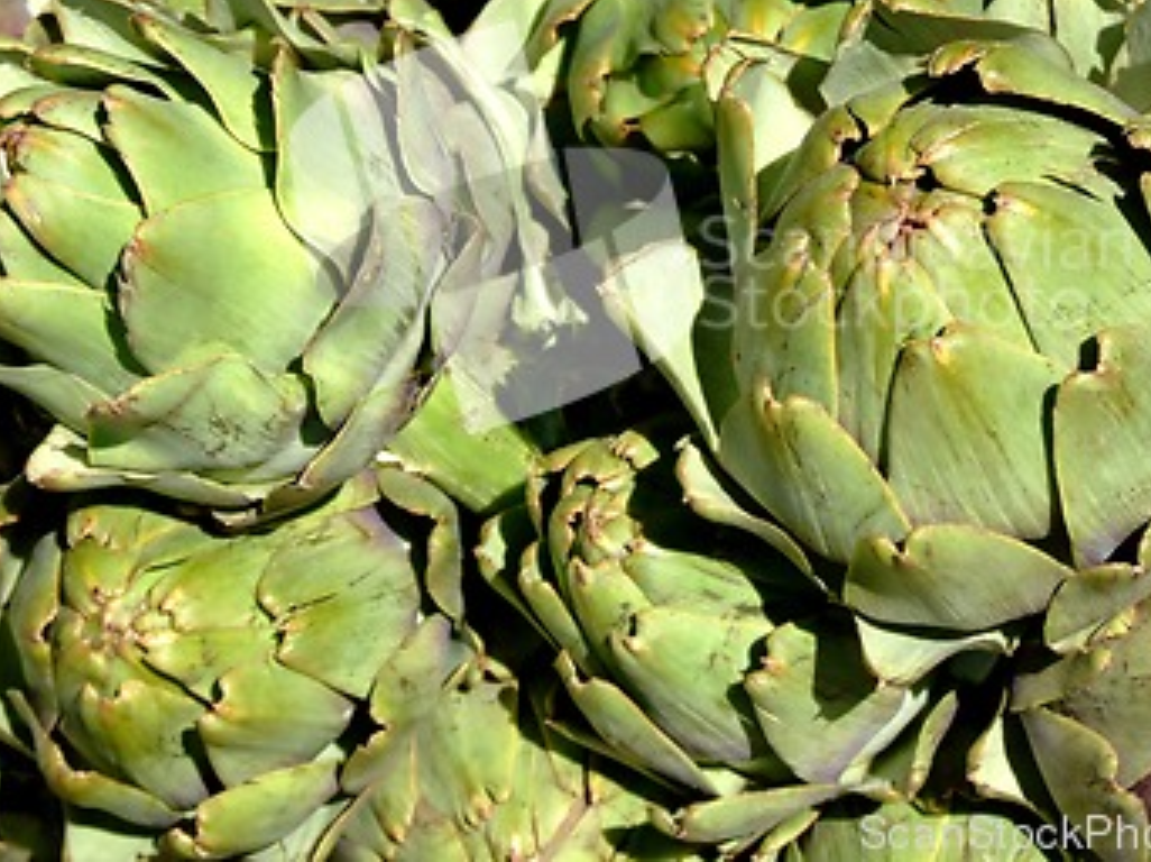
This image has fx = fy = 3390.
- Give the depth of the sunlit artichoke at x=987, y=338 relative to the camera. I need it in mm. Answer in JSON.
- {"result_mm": 570}
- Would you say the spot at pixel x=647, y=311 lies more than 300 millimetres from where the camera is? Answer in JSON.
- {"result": true}
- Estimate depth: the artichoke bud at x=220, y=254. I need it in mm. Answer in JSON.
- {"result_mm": 611}
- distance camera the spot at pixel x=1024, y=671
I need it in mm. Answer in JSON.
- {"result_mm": 600}
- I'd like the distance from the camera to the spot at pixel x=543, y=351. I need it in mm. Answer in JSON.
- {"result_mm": 667}
